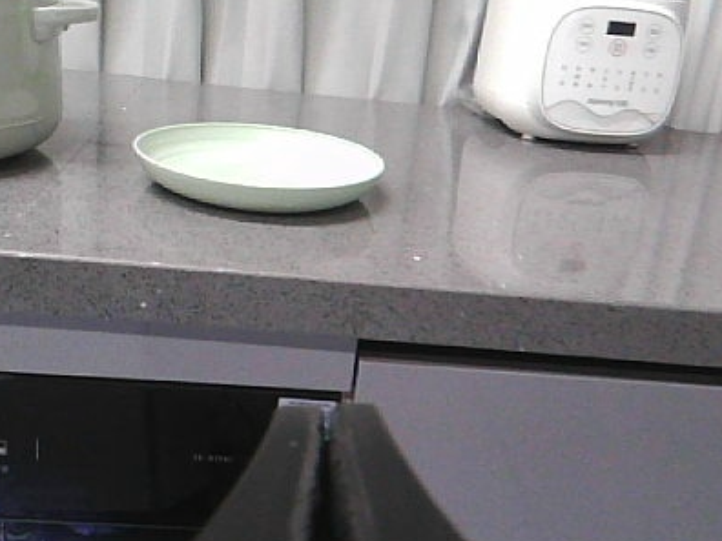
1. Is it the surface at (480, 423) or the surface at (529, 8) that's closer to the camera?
surface at (480, 423)
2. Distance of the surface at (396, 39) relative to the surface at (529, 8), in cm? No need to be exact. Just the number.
21
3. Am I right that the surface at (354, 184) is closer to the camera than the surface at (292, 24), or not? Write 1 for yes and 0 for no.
1
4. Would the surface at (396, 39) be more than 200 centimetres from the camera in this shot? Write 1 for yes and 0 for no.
0
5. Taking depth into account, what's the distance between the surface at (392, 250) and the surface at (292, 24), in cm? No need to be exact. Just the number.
58
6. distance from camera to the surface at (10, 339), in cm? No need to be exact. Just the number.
56
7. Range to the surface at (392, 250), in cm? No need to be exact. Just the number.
62
